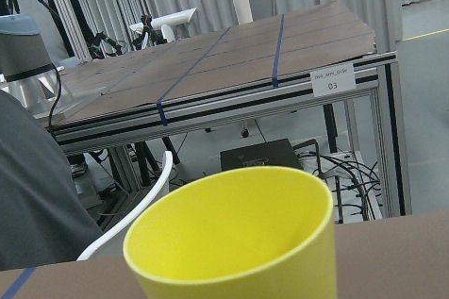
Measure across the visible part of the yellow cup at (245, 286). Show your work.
True span: about 6.7 cm
Edge pixels: (144, 290), (336, 284)
Span in pixels = sqrt((336 - 144)^2 + (290 - 284)^2) = 192 px
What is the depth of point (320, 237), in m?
0.139
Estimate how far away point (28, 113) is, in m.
0.755
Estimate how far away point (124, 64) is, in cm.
170.3
